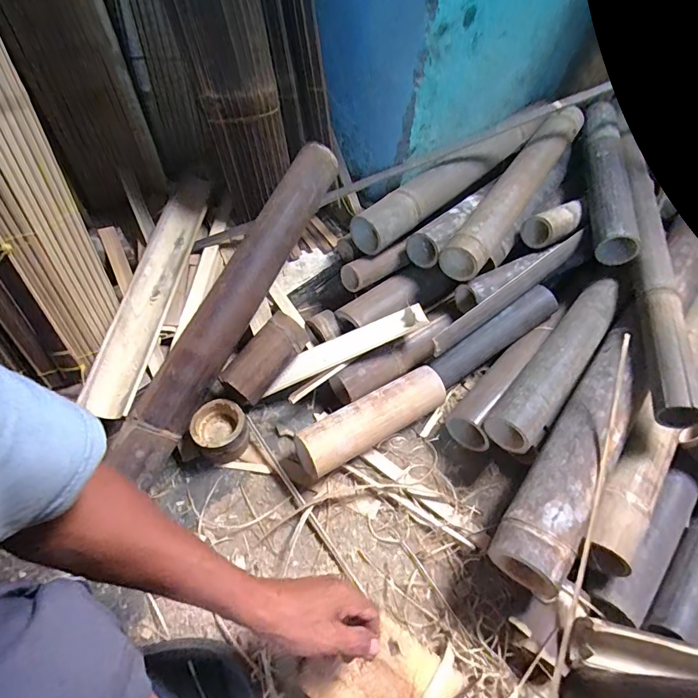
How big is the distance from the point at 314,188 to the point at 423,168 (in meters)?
0.231

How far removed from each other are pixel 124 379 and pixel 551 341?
641 mm

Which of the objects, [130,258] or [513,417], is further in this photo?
[130,258]

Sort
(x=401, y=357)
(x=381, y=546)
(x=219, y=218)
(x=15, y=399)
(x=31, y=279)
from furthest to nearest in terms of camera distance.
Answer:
(x=219, y=218) → (x=401, y=357) → (x=381, y=546) → (x=31, y=279) → (x=15, y=399)

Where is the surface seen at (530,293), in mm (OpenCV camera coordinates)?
(310, -94, 737)

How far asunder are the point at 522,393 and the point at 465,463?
0.157m

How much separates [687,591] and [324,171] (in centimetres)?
78.0

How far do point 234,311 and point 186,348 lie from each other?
86 mm

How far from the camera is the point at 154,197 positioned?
0.899m

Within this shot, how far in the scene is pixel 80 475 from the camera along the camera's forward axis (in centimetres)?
28.0

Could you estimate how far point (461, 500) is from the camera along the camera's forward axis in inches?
25.09

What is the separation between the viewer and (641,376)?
61.6 cm

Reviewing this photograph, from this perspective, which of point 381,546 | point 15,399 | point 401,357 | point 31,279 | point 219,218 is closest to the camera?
point 15,399

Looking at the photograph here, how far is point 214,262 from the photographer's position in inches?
30.13

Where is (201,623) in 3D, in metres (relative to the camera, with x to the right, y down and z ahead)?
(-0.184, 0.344, 0.541)

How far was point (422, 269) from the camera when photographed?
754mm

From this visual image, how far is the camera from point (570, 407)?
611 mm

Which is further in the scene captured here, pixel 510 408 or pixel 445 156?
pixel 445 156

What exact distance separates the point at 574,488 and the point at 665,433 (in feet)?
0.606

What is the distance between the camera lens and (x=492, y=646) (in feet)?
1.754

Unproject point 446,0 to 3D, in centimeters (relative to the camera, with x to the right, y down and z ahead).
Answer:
(13.5, -48.6, 60.0)

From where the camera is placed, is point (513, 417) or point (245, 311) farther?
point (245, 311)

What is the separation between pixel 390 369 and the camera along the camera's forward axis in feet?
2.285
